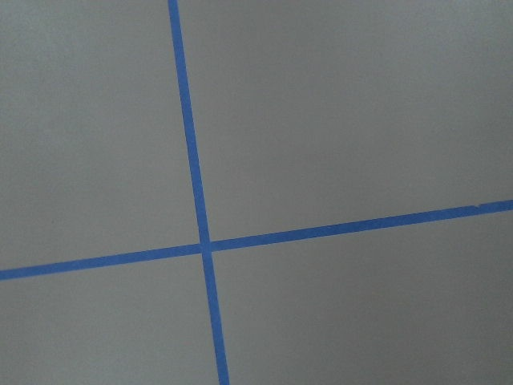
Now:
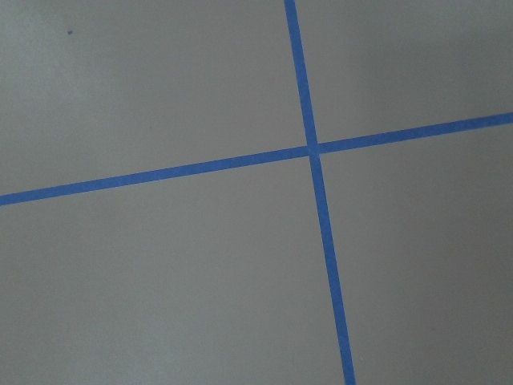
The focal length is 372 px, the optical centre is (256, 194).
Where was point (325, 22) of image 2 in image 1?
[219, 128]
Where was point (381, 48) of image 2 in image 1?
[270, 154]
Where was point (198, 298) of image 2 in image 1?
out of view
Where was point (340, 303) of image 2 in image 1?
out of view
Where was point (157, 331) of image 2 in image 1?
out of view
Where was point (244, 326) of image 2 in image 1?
out of view
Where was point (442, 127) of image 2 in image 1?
[326, 230]
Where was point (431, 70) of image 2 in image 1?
[316, 176]
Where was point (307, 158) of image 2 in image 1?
[199, 255]
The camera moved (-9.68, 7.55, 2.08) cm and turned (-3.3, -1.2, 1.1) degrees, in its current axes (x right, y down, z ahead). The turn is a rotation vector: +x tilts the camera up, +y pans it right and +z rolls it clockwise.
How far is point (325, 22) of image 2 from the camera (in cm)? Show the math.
Match in image 1: (219, 128)
Lens distortion: small
With the camera's turn undone = (219, 128) rotated by (3.3, 1.2, -1.1) degrees = (225, 106)
Shift in x = 225 − 325 = -100 px
Pixels from centre = 225 − 256 = -31 px
Depth = (focal length × move right − pixels from centre × move ahead) ÷ shift = (372 × (-9.68) − (-31) × 2.08) ÷ (-100) = (-3600.96 − (-64.48)) ÷ (-100) = -3536.48 ÷ (-100) = 35.4 cm
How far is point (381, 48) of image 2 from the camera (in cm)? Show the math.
Match in image 1: (270, 154)
Lens distortion: small
With the camera's turn undone = (270, 154) rotated by (3.3, 1.2, -1.1) degrees = (277, 132)
Shift in x = 277 − 381 = -104 px
Pixels from centre = 277 − 256 = 21 px
Depth = (focal length × move right − pixels from centre × move ahead) ÷ shift = (372 × (-9.68) − 21 × 2.08) ÷ (-104) = (-3600.96 − 43.68) ÷ (-104) = -3644.64 ÷ (-104) = 35.0 cm
